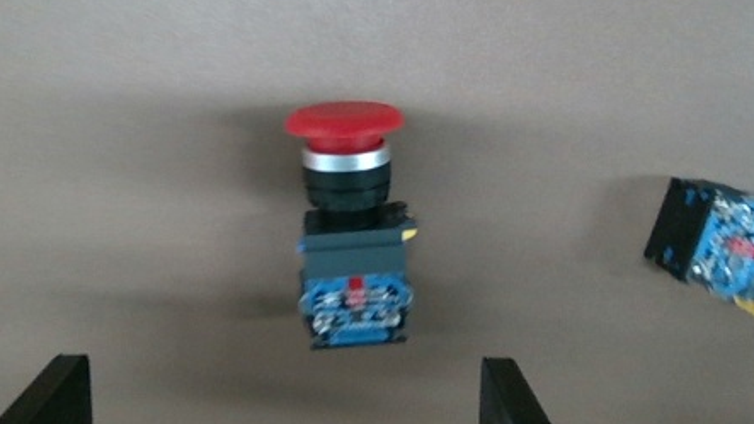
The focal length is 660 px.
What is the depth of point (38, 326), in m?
0.239
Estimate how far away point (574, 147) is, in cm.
24.2
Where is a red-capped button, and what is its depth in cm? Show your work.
Location: (348, 126)
Opposite edges: (286, 127), (397, 127)
Span in pixels = 397 - 286 = 111 px
Actual span ≈ 3.5 cm
Distance = focal length · actual span / span in pixels = 660 · 3.5 / 111 = 20.8 cm
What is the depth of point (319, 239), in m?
0.213
